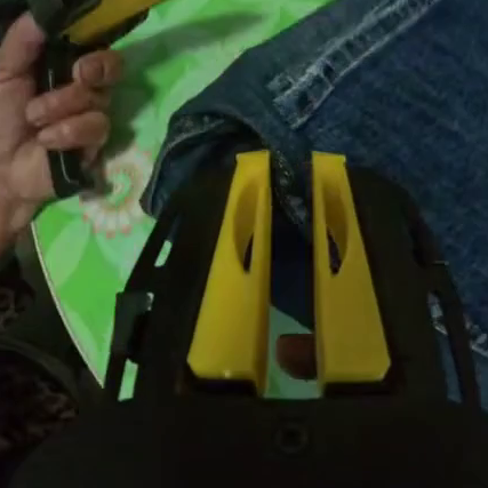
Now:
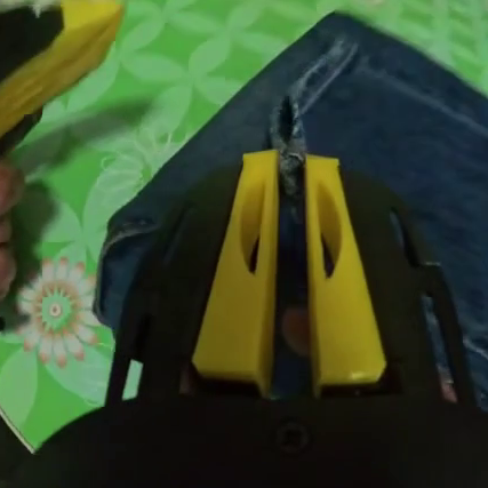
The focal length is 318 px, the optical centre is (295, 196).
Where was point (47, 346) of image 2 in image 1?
[101, 219]
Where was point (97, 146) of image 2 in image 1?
[185, 53]
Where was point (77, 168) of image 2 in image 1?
[167, 67]
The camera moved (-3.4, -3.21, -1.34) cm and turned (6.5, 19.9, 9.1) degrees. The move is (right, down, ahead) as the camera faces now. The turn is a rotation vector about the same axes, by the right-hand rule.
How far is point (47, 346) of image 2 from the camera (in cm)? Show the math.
Match in image 1: (101, 219)
Lens distortion: too large to triangulate
Depth by eye ≈ 15.2 cm
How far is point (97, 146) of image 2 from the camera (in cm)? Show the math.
Match in image 1: (185, 53)
Lens distortion: too large to triangulate
Depth by eye ≈ 21.7 cm
